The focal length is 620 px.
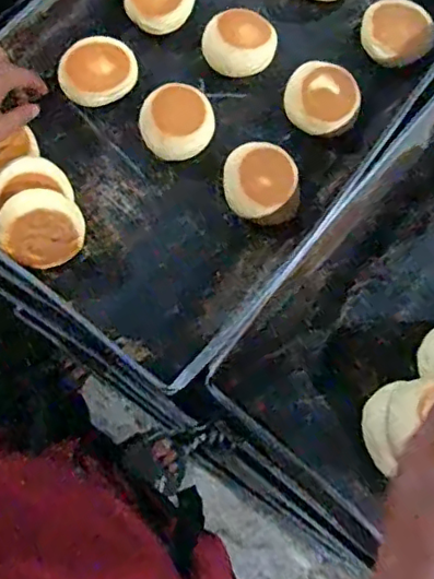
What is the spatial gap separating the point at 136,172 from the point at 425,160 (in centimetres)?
30.6

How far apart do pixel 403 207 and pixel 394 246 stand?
0.043 metres

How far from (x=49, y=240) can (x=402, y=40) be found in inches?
16.91

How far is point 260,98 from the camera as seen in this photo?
64.7 cm

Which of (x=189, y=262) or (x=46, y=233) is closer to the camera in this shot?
(x=46, y=233)

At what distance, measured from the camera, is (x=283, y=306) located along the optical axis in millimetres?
630

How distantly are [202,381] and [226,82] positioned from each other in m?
0.317

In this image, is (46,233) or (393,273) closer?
(46,233)

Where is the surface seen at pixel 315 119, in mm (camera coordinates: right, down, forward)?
(103, -177, 630)

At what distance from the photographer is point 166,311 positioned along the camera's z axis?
0.617 meters

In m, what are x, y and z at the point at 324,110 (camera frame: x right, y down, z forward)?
(0.112, -0.186, 0.628)

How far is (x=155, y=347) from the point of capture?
60.2 cm

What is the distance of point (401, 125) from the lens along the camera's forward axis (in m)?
0.604

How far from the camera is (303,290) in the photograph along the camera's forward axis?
635 mm

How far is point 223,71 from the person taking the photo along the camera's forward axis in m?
0.643

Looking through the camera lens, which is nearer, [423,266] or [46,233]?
[46,233]

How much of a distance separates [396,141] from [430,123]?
0.194ft

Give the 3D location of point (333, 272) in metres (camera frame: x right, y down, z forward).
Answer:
(0.118, -0.020, 0.636)

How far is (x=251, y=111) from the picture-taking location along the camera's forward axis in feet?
2.125

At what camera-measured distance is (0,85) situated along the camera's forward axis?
1.863 ft

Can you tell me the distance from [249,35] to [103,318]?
1.091 feet
